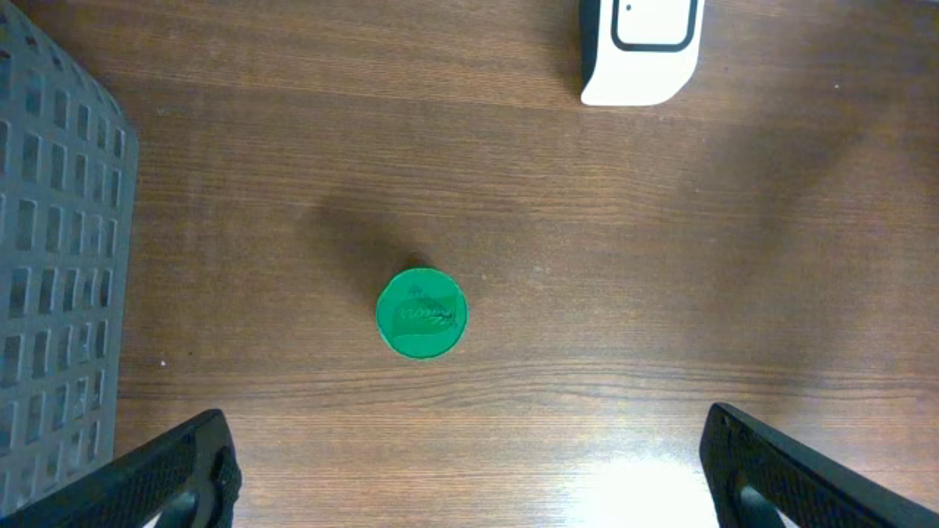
The green container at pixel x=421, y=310: left or right of the hand? -> Left!
Ignoring left-right and up-down, how far ahead of the fingers along the gripper's axis is the green container (millimetres)? -> It's 220 mm.
